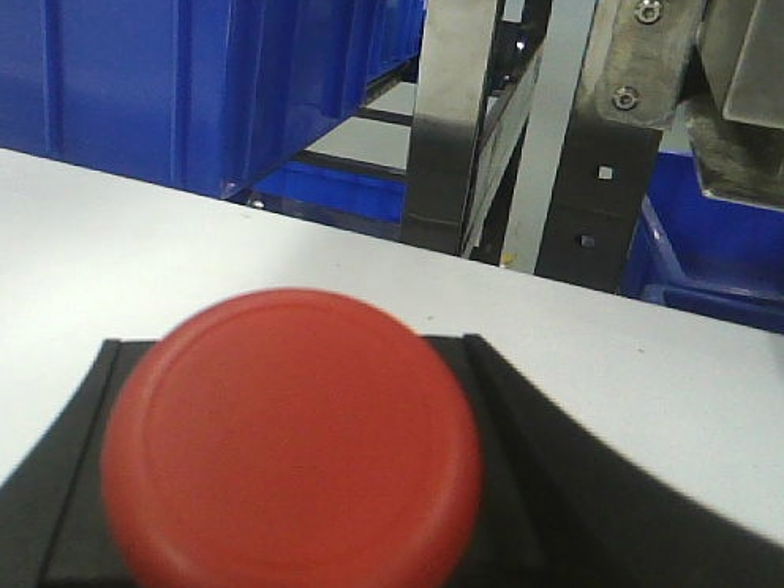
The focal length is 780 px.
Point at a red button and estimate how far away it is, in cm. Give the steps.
Position in the image: (293, 449)
Edges: (105, 441), (476, 441)
Apparent size = 476 - 105 = 371 px
True size: about 3.8 cm
Distance from the camera = focal length * true size / apparent size = 780 * 3.8 / 371 = 8.0 cm
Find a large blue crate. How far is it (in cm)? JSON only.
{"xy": [710, 258], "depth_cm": 128.4}
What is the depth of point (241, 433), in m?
0.081
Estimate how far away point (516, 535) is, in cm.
8.2
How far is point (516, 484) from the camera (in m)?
0.087
